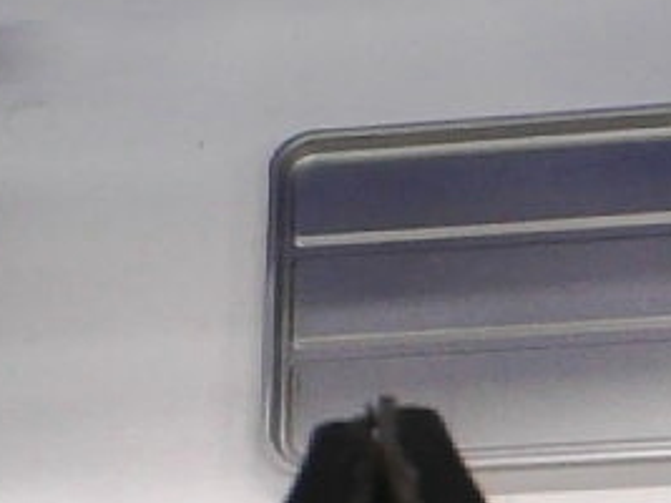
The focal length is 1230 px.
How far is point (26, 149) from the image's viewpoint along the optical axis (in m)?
0.500

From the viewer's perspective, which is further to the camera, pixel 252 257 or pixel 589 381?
pixel 252 257

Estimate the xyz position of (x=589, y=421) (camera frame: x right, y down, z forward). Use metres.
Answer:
(0.082, 0.055, 0.403)

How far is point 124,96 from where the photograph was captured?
512mm

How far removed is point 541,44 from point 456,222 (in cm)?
9.8

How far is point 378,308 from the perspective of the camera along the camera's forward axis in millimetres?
435

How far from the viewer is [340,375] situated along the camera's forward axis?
1.384 ft

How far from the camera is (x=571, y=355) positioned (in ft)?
1.368

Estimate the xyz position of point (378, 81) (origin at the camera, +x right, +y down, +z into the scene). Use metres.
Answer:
(0.017, -0.069, 0.500)

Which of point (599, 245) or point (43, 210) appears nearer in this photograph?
point (599, 245)

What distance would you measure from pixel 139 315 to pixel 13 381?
48mm

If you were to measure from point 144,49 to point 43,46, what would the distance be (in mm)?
45

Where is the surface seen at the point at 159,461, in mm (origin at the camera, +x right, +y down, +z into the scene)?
(-58, 69, 416)

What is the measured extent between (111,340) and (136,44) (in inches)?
5.77

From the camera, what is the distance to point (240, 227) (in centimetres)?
46.7

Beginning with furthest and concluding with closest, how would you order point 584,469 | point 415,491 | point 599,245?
point 599,245 > point 584,469 > point 415,491

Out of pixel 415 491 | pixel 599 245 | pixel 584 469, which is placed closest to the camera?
pixel 415 491

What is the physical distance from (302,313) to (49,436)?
9.5 centimetres

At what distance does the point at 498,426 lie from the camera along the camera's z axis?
1.332 feet

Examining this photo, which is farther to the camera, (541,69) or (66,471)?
(541,69)

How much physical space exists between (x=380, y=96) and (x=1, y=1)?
0.185 meters

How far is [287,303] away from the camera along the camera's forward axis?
44.2 cm

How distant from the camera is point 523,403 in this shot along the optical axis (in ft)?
1.343
